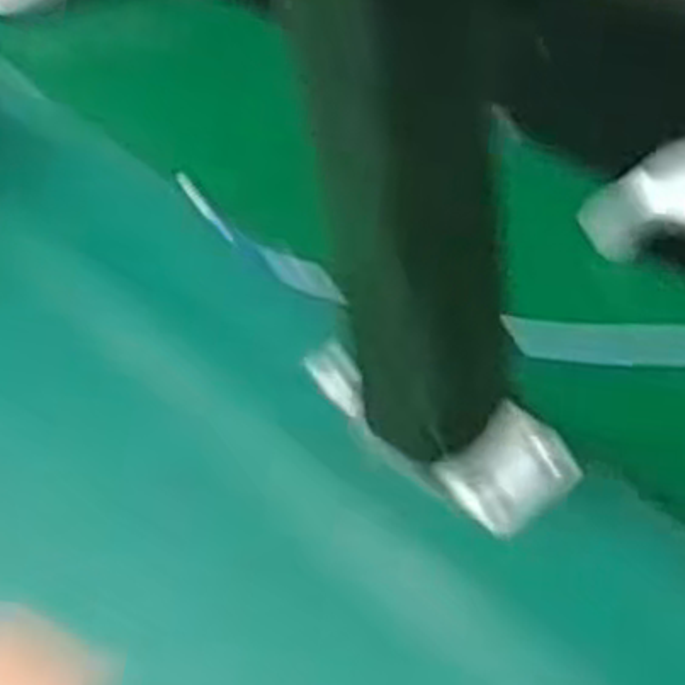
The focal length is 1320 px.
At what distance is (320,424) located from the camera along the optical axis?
1.636 ft

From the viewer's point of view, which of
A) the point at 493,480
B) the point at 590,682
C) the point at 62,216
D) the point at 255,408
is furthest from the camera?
the point at 62,216

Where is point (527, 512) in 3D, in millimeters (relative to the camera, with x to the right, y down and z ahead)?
(62, 57, 445)

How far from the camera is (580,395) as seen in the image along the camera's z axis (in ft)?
2.16

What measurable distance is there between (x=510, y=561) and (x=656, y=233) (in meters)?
0.17

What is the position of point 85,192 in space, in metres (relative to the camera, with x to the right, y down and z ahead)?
(-0.118, -0.070, 0.628)

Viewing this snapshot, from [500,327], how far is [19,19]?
459 mm

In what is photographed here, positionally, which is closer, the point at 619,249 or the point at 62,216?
the point at 619,249

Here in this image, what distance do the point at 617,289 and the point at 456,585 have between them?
0.551ft

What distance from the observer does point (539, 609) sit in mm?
427

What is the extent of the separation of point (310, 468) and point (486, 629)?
94mm

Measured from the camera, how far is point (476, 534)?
1.474 ft

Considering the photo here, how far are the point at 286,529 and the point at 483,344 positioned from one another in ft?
0.33

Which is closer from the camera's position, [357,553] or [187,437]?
[357,553]

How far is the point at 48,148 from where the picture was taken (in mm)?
655

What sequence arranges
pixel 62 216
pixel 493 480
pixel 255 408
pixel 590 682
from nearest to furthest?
pixel 590 682, pixel 493 480, pixel 255 408, pixel 62 216

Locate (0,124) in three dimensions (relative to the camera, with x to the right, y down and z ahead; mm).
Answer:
(-166, -108, 665)

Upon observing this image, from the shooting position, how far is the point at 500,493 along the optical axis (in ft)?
1.48

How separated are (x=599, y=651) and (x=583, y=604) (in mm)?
16

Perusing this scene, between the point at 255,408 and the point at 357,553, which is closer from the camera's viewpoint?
the point at 357,553

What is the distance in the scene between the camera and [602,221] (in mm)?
550

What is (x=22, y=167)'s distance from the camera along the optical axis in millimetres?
645

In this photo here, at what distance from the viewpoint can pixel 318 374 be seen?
0.51 m
